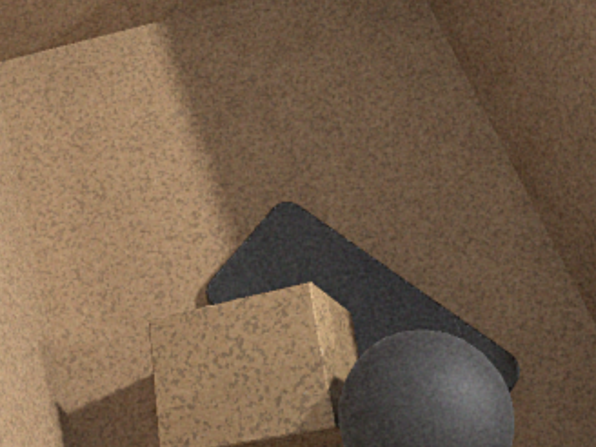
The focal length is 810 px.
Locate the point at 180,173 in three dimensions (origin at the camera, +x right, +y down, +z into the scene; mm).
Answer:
(-68, -29, 467)

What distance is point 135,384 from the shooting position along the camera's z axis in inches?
16.40

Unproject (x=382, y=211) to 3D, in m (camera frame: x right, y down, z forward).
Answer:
(0.048, -0.007, 0.462)

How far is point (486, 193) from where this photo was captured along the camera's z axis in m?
0.47

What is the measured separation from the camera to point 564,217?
0.44 m

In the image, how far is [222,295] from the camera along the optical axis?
16.90 inches

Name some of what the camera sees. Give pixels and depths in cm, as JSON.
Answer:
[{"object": "box", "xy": [251, 375], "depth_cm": 33.6}, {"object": "ball", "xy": [426, 418], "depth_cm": 29.1}]

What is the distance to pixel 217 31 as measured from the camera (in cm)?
50.8

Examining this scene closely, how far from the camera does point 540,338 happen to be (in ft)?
1.43

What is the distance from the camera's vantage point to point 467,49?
0.49m

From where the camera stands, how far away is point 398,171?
18.62 inches
